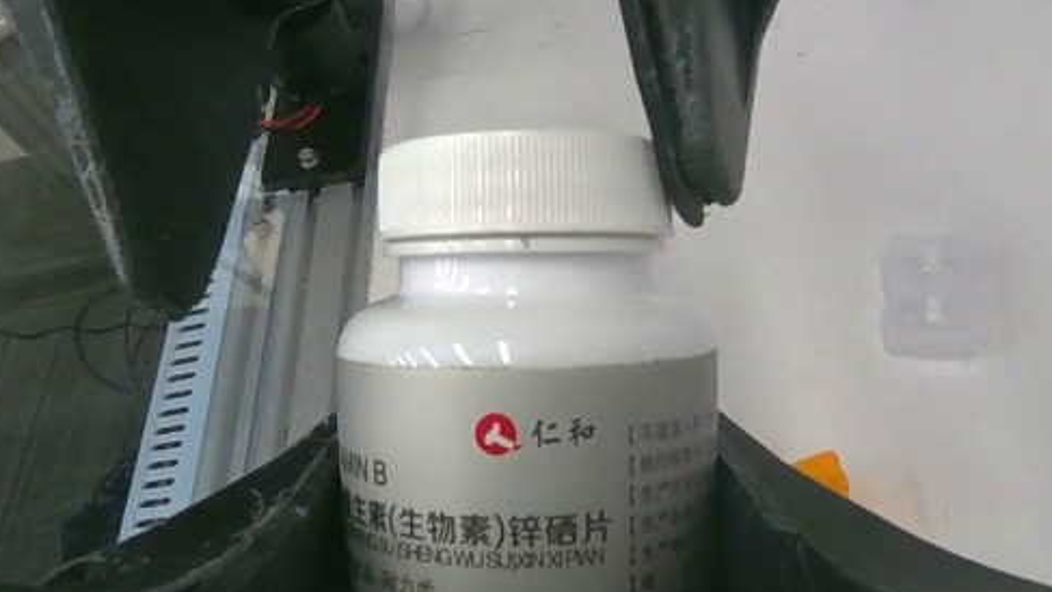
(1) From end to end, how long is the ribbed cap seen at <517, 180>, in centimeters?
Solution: Roughly 3cm
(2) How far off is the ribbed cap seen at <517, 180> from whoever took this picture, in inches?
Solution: Roughly 4in
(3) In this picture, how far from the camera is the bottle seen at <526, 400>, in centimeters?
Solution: Roughly 9cm
